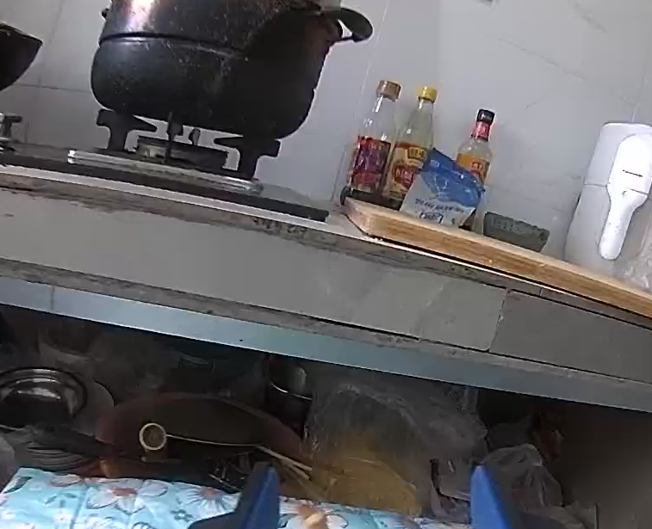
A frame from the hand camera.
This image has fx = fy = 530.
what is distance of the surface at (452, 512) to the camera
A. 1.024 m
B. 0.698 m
B
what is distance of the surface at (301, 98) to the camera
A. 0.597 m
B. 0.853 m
A
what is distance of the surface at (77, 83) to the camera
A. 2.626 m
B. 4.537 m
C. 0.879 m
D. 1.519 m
C
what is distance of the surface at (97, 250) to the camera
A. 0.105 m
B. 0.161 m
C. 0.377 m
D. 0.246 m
C
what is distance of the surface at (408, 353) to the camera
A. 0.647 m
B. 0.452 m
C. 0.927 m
B
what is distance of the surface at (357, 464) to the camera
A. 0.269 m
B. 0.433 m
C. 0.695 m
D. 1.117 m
C
